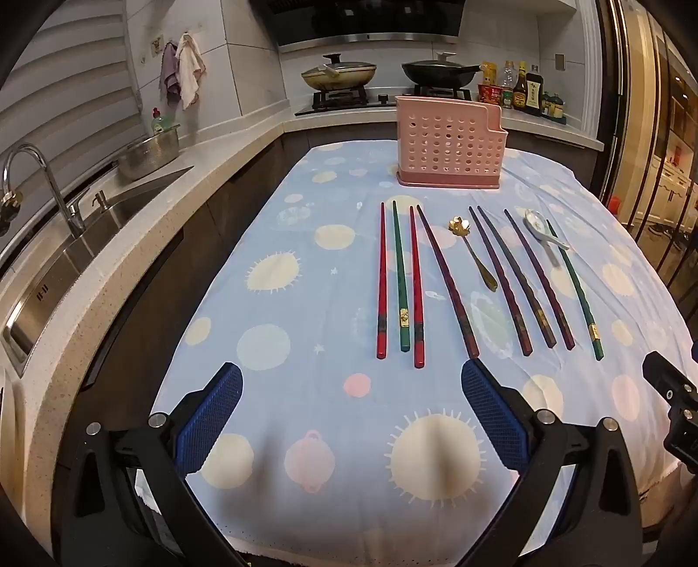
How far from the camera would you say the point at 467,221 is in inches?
12.07

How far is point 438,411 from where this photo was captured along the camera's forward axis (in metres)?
0.164

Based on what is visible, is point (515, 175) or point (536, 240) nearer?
point (536, 240)

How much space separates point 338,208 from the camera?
1.226 feet

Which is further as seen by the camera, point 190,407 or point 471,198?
point 471,198

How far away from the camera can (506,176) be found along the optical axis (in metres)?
0.437

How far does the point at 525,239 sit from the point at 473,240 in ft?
0.268

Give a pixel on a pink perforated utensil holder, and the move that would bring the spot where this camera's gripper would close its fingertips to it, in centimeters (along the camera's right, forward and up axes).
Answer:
(446, 145), offset (15.1, 22.9, 24.8)

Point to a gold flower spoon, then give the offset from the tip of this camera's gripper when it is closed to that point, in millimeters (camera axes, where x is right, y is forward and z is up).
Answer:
[473,253], offset (140, 149, 69)

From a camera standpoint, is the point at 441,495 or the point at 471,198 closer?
the point at 441,495

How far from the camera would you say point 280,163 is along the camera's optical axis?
2.713 feet

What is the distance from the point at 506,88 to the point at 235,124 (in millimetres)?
1264

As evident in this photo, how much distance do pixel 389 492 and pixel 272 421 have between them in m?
0.096

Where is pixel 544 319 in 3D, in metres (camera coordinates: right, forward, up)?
(0.180, 0.200, -0.034)

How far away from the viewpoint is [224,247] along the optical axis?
52.7 centimetres

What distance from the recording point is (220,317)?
24.7cm

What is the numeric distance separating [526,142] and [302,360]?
1048 mm

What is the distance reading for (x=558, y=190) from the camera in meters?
0.399

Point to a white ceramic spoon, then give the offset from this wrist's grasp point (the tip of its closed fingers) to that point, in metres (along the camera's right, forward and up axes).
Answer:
(543,227), offset (0.272, 0.168, 0.113)

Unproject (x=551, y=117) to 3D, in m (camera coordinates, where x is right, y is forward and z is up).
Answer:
(0.962, 0.820, 0.791)
